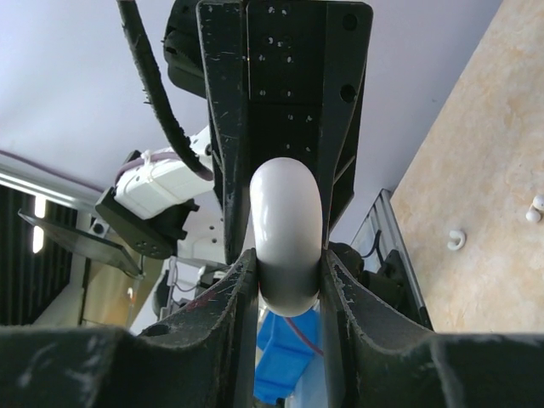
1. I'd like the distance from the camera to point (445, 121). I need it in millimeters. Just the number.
615
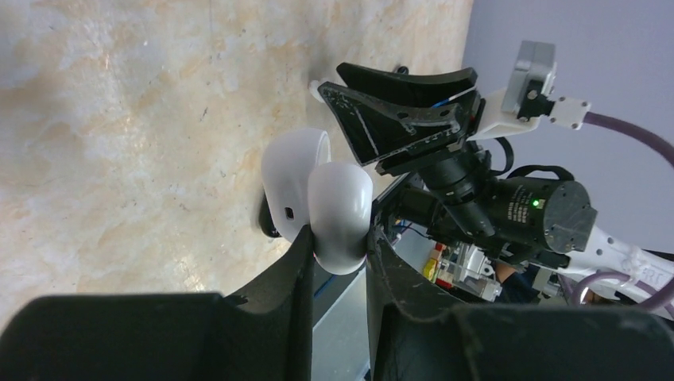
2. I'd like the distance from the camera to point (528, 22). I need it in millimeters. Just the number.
640
